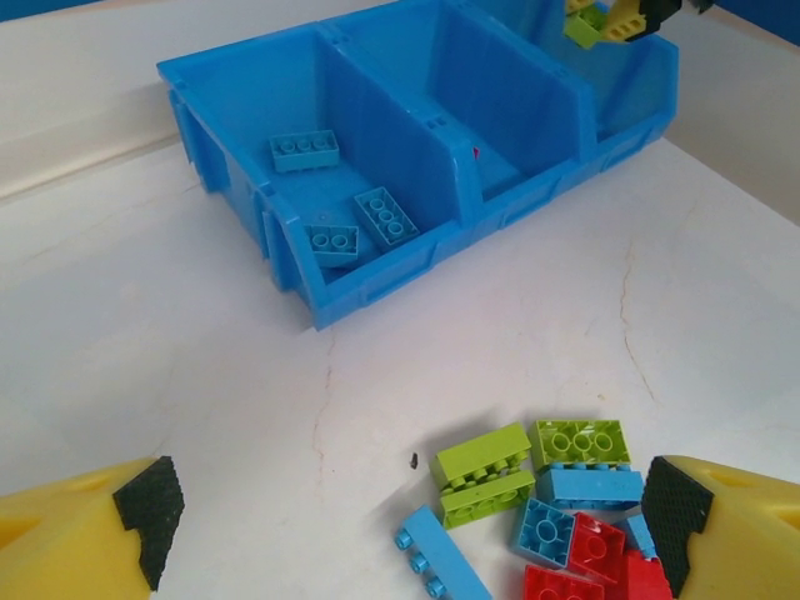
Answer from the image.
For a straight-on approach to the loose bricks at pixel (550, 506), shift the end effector 4 in right and 7 in down.
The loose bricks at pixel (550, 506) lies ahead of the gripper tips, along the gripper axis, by 6 in.
